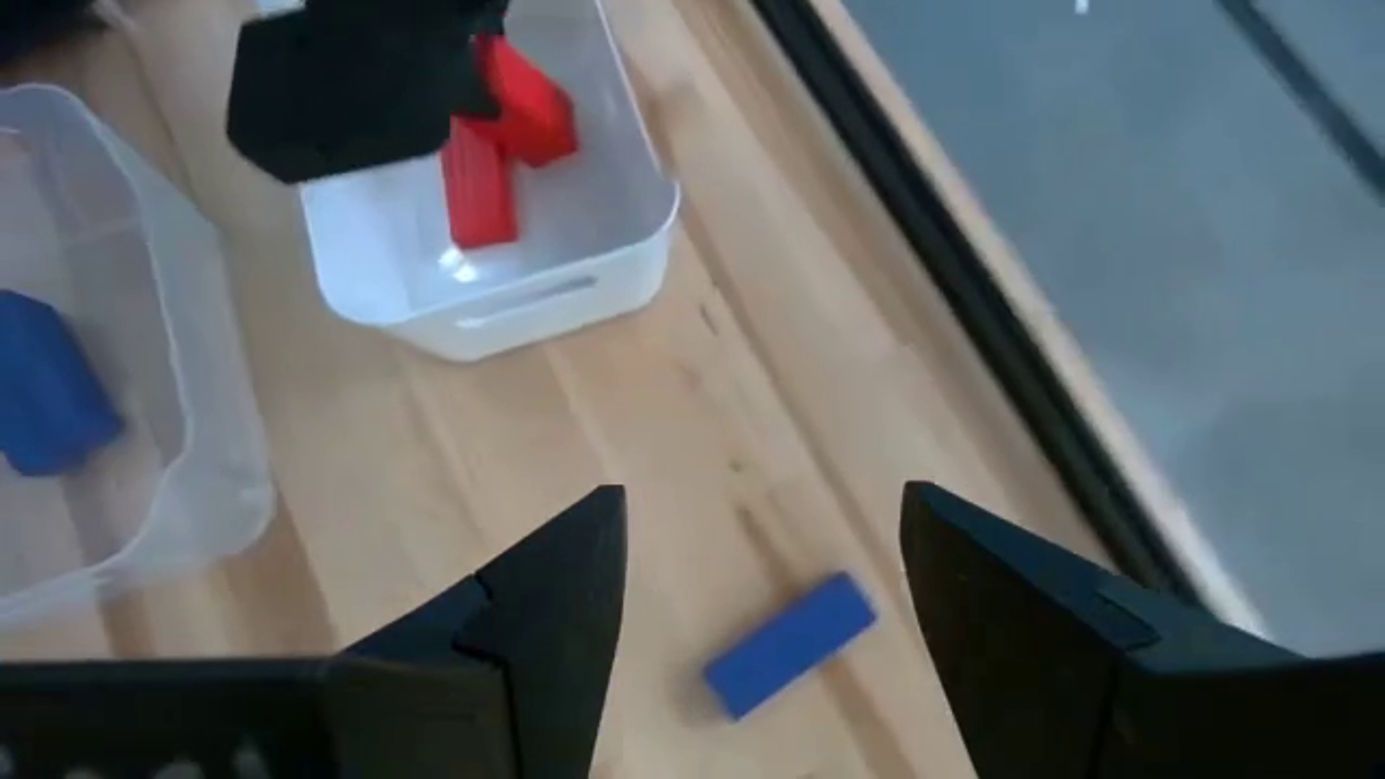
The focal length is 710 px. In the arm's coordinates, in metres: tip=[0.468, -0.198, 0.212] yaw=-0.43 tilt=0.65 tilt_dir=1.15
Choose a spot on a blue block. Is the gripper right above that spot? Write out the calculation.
Blue block: pixel (790, 645)
Going straight down, the gripper lands at: (733, 573)
Error right in the picture ~ 0.024 m
Error up in the picture ~ -0.030 m
Picture right, in the arm's axes = (cos(yaw), sin(yaw)) = (cos(-0.43), sin(-0.43)) = (0.909, -0.417)
Picture up, in the arm's axes = (-sin(yaw), cos(yaw)) = (0.417, 0.909)
Move = error right * picture right + error up * picture up = 0.024 * (0.909, -0.417) + (-0.030) * (0.417, 0.909) = (0.009, -0.037) m
Goal = tip + move = (0.468, -0.198) + (0.009, -0.037) = (0.477, -0.235) m
Distance to move = sqrt(0.009**2 + (-0.037)**2) = 0.038 m
Lined up (within 0.02 m)? 0.038 >= 0.02, so no
